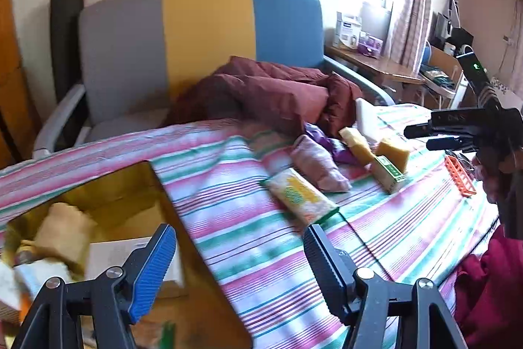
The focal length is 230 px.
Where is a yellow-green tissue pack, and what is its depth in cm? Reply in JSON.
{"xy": [299, 198], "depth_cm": 28.5}
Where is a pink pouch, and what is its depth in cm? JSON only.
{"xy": [318, 163], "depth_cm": 31.7}
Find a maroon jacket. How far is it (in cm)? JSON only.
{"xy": [274, 91], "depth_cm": 41.1}
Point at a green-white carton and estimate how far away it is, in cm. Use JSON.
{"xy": [388, 172], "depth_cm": 32.2}
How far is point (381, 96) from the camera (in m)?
0.699
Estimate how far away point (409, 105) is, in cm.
62.2
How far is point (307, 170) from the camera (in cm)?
32.7
